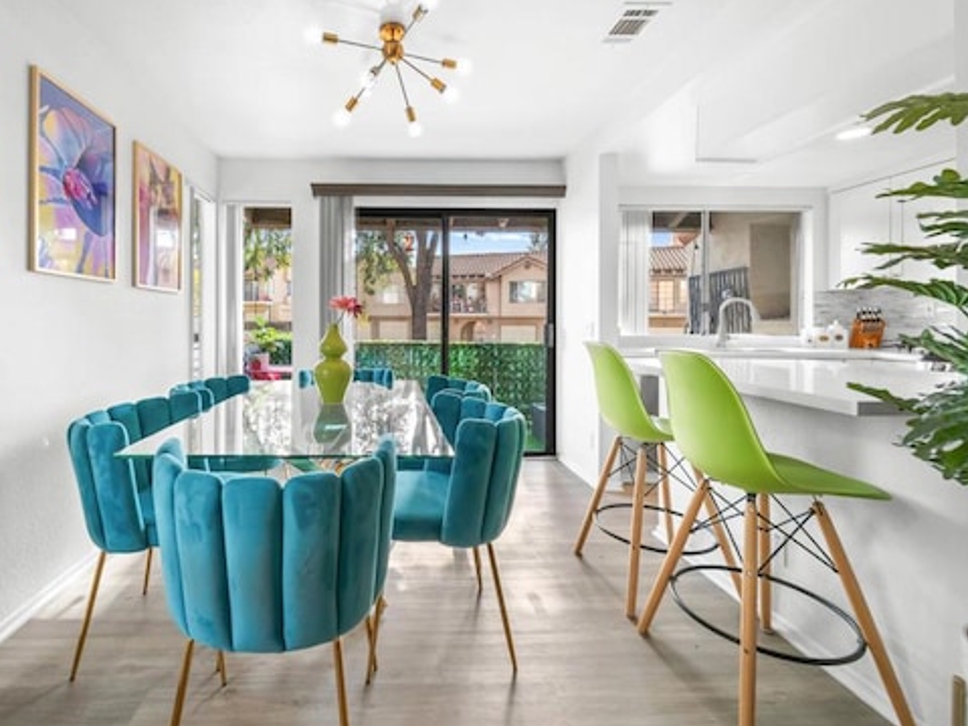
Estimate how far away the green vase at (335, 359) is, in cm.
245.3
